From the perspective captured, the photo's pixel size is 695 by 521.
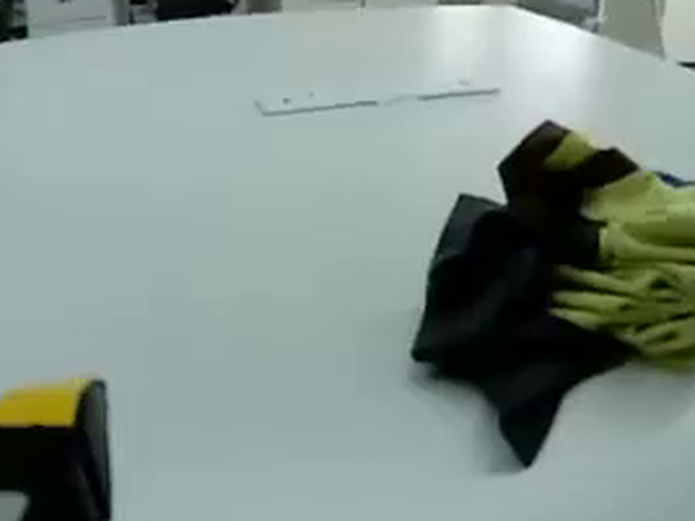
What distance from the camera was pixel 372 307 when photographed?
0.30 meters

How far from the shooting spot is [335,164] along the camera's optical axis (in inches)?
17.96

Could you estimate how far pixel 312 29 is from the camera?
0.92m

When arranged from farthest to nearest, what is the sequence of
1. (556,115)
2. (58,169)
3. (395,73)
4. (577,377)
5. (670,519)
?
(395,73), (556,115), (58,169), (577,377), (670,519)

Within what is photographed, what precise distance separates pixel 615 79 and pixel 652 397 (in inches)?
24.86

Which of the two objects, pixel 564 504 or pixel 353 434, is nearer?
pixel 564 504

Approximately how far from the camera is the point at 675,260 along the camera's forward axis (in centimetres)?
23.3

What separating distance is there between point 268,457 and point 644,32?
4.23 meters

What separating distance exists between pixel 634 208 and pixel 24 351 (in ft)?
1.11

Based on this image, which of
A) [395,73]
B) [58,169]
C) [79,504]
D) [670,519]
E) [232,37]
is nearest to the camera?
[79,504]

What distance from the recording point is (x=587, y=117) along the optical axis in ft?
1.84

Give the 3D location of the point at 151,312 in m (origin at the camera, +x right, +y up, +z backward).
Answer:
(-0.112, -0.032, -0.298)

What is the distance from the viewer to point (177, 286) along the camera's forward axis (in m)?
0.32

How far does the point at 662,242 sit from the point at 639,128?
0.38 metres

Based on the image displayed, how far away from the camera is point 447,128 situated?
52.9cm

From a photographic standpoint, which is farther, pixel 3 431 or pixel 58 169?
pixel 58 169

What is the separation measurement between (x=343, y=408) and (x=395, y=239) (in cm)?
14.6

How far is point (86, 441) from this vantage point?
9.1cm

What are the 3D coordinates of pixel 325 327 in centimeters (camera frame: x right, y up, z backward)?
(-1.2, -3.6, -29.2)

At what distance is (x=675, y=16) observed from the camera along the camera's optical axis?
11.758 feet

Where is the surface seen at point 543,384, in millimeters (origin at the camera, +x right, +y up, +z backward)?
(85, -58, -229)

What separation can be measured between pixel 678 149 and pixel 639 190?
305 millimetres

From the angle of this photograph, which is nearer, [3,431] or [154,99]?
[3,431]
